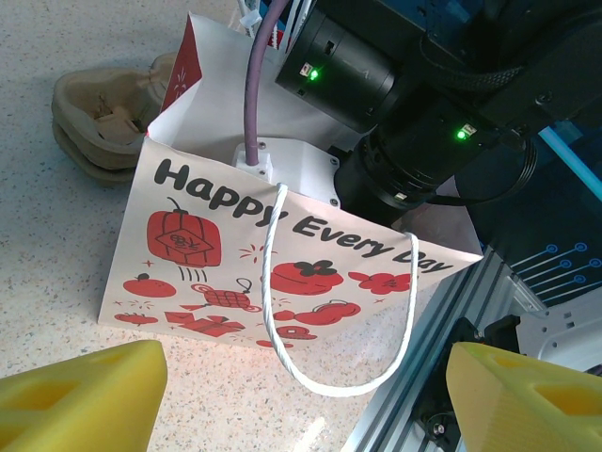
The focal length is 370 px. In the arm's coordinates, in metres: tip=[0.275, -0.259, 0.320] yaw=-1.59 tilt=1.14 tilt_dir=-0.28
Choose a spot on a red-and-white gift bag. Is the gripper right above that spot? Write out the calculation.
Red-and-white gift bag: pixel (184, 278)
Going straight down, the gripper lands at: (137, 437)
Gap right in the image ≈ -0.009 m (as if seen from straight overhead; perspective puts the point's pixel right of the landing spot)
Gap up in the image ≈ 0.092 m
Image right, in the arm's axes = (cos(yaw), sin(yaw)) = (cos(-1.59), sin(-1.59)) = (-0.019, -1.000)
Image up, in the arm's axes = (-sin(yaw), cos(yaw)) = (1.000, -0.019)
Move = gap right × image right + gap up × image up = -0.009 × (-0.019, -1.000) + 0.092 × (1.000, -0.019) = (0.092, 0.007) m
New position = tip + move = (0.275, -0.259) + (0.092, 0.007) = (0.367, -0.252) m
Distance to move = √(0.092² + 0.007²) = 0.092 m
Lined up (within 0.02 m)? 0.092 ≥ 0.02, so no
